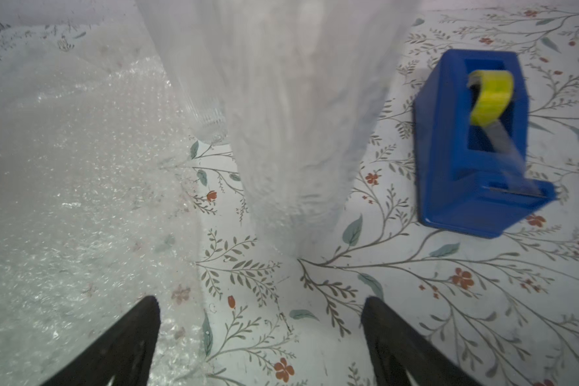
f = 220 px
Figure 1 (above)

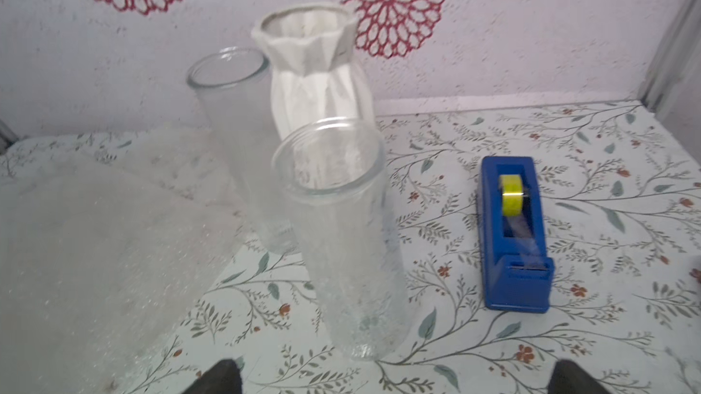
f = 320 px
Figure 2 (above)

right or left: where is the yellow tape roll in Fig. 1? Right.
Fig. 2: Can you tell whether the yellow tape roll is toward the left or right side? Right.
